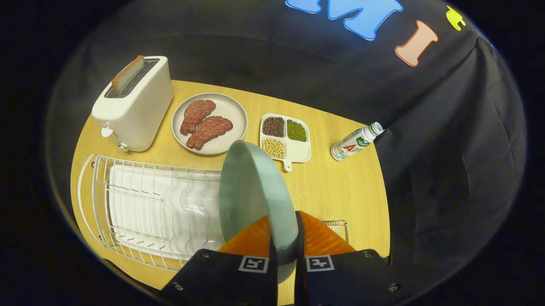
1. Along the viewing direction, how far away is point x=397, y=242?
25.0 in
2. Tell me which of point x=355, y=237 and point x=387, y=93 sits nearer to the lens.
point x=355, y=237
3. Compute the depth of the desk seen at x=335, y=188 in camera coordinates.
17.8 in
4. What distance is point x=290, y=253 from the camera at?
3.4 in
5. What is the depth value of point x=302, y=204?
15.6 in
